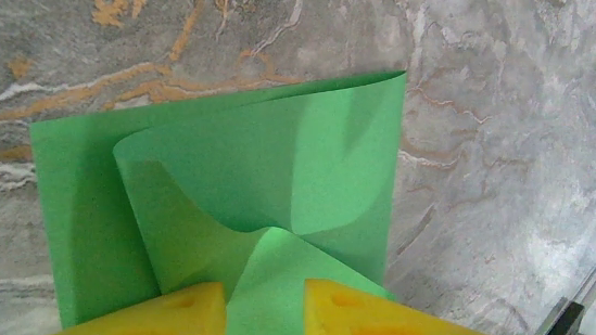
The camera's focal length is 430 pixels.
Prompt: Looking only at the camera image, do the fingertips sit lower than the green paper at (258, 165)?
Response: yes

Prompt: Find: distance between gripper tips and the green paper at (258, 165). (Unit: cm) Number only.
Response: 3.1

